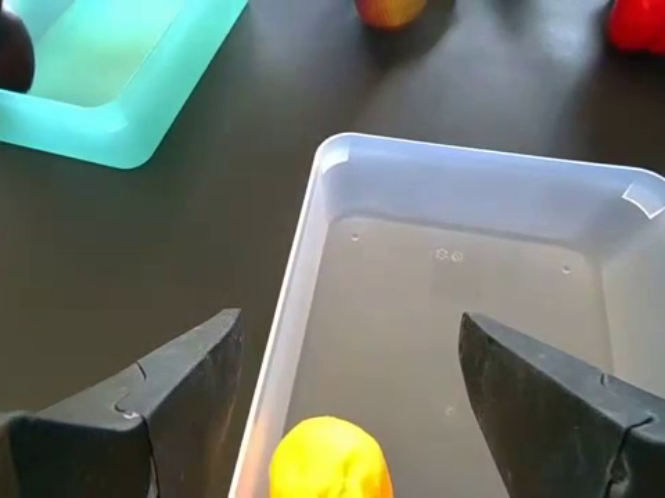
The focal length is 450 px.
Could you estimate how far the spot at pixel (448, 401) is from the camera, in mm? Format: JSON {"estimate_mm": 245}
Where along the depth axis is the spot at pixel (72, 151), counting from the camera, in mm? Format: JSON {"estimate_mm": 315}
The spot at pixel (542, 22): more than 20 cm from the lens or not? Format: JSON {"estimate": true}
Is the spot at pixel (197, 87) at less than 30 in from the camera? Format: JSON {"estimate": true}
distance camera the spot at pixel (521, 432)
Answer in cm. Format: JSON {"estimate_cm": 7.7}
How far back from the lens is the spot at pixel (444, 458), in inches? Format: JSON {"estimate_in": 9.1}
